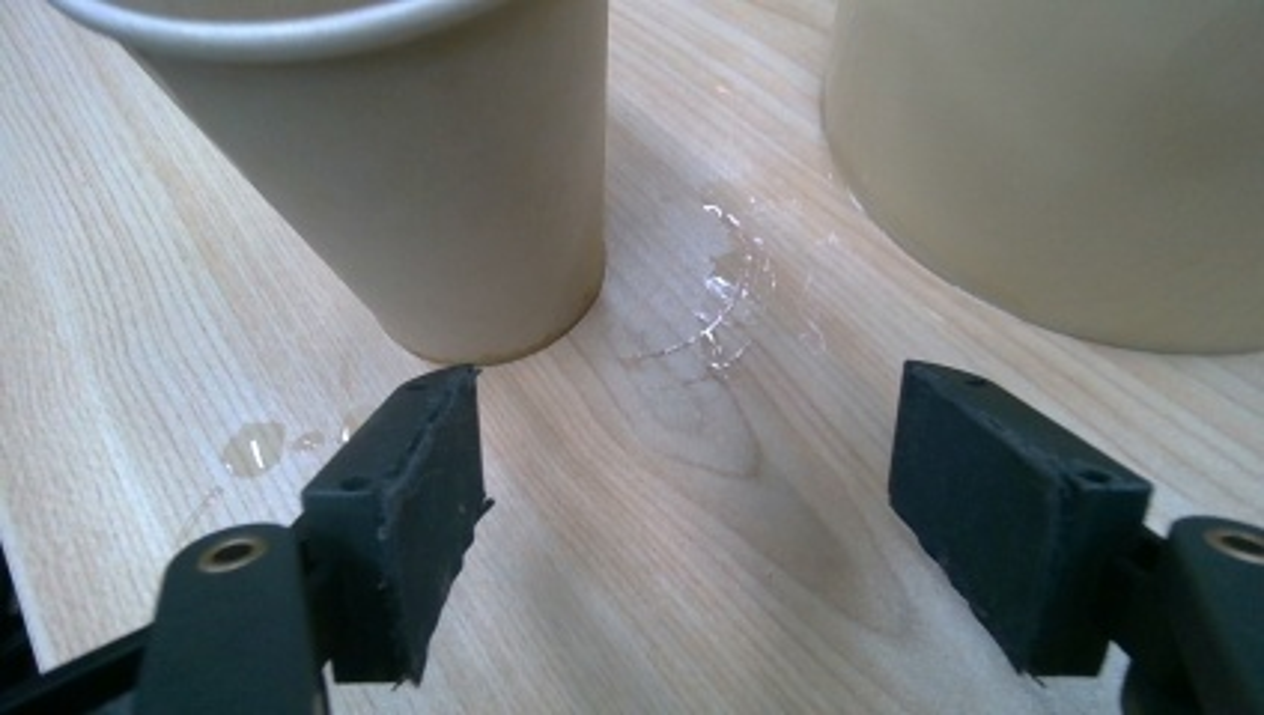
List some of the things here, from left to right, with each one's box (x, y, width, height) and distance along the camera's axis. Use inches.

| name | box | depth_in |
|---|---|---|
| beige paper cup | [54, 0, 554, 363] | 3.2 |
| beige round container | [823, 0, 441, 352] | 4.2 |

